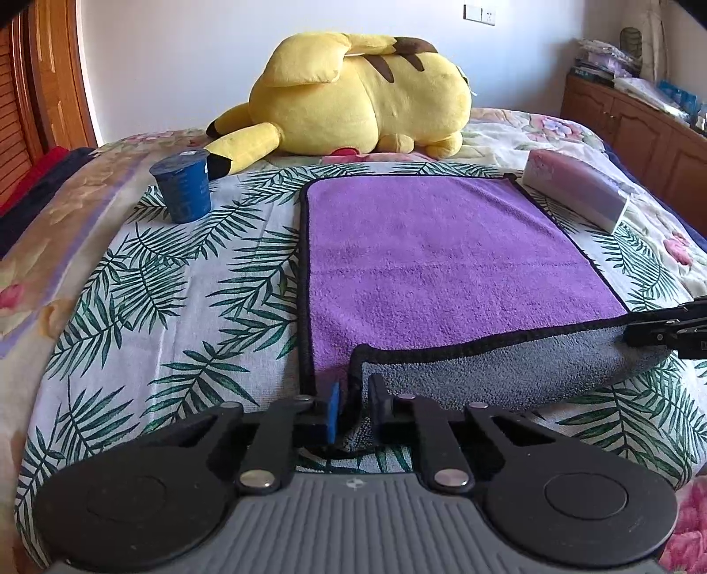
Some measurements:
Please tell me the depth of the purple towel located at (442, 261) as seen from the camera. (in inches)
Estimated at 10.3 inches.
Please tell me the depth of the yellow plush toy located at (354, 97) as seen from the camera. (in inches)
Estimated at 17.2 inches.
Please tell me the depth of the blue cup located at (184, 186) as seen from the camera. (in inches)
Estimated at 11.2 inches.
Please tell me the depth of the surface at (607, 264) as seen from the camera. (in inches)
Estimated at 11.2 inches.
